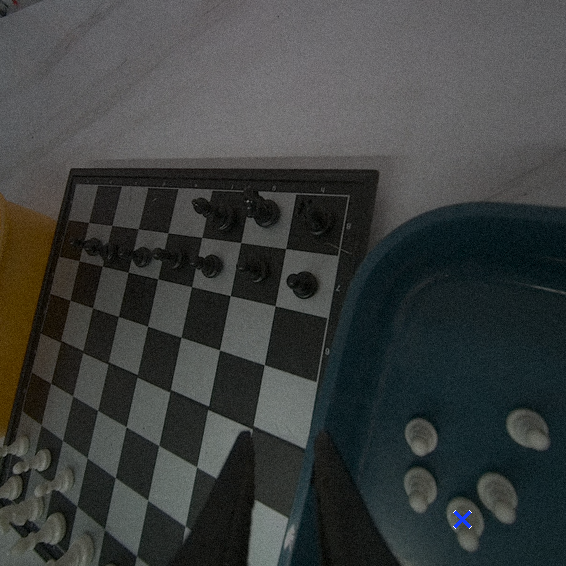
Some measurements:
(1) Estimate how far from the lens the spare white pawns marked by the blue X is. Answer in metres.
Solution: 0.152
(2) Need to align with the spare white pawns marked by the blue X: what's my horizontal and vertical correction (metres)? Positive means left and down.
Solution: [-0.089, 0.082]
